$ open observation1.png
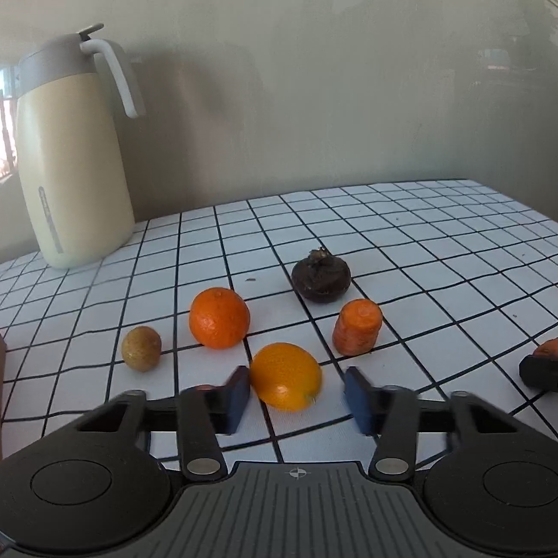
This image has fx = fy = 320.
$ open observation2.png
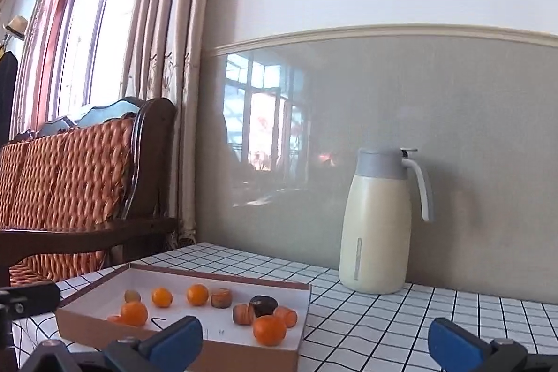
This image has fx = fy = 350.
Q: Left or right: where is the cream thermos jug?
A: right
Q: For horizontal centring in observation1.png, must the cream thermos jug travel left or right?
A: right
